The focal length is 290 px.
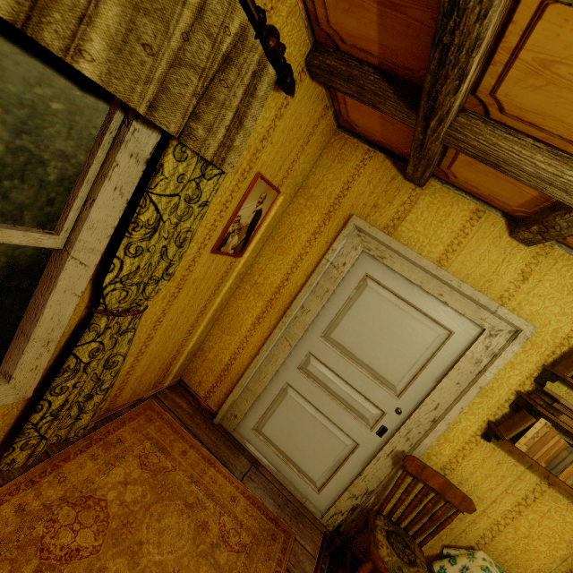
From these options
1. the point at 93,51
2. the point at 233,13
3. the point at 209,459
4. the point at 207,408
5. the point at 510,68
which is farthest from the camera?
the point at 207,408

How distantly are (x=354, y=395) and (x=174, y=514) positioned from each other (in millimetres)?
1565

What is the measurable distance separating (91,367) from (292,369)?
1.61 meters

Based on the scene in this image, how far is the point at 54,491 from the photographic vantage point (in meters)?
1.65

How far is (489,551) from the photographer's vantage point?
213 centimetres

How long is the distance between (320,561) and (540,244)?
9.39 feet

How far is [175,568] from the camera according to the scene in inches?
65.9

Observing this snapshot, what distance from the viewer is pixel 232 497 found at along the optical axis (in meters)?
2.25

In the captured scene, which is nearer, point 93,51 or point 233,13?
point 93,51

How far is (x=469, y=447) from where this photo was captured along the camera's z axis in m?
2.16

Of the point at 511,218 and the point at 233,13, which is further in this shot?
the point at 511,218

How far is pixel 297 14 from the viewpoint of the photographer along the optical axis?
1387mm

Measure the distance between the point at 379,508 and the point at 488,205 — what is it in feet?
7.96

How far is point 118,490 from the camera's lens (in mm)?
1846

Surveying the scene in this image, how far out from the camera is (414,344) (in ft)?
7.62

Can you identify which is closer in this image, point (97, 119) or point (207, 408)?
point (97, 119)

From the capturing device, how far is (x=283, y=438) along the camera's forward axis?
2695 millimetres

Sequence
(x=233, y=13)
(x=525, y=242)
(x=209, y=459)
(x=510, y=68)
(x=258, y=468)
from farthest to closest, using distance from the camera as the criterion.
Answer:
1. (x=258, y=468)
2. (x=209, y=459)
3. (x=525, y=242)
4. (x=510, y=68)
5. (x=233, y=13)

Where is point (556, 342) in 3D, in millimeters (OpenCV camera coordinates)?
(1871, 388, 1985)

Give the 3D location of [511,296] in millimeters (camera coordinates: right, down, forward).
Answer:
(1623, 74, 2064)

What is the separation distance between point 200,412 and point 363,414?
1.56 metres

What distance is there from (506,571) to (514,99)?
2.90 m

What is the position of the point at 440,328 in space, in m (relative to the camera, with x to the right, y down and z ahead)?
(1.22, 0.33, 2.28)
